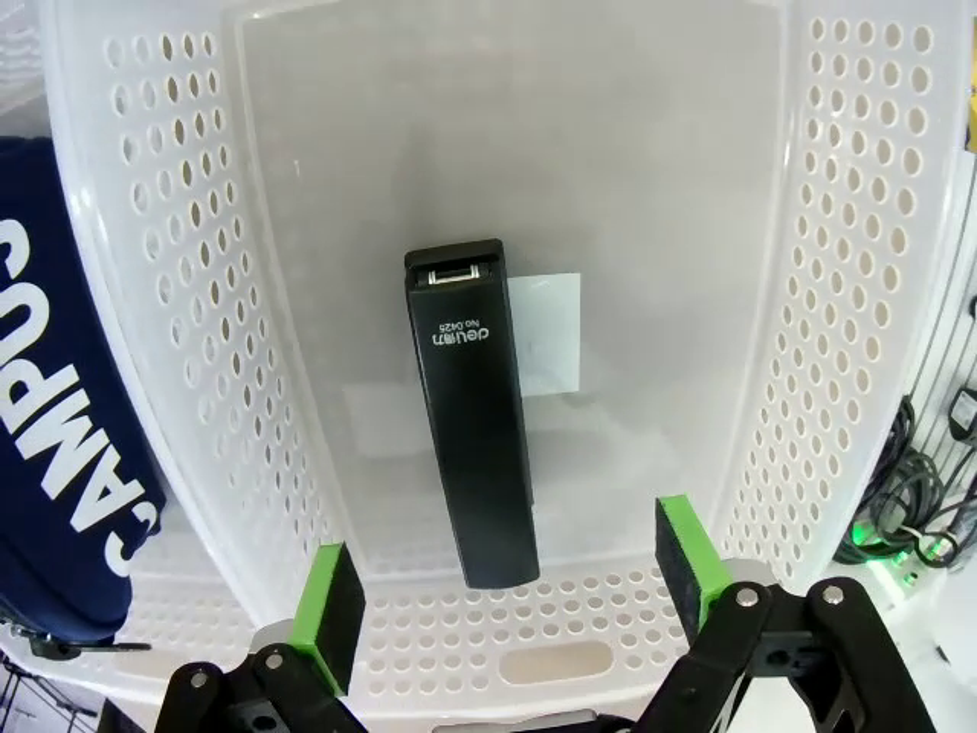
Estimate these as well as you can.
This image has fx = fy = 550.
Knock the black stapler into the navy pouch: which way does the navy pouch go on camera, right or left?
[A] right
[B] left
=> [B] left
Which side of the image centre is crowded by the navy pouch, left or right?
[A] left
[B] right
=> [A] left
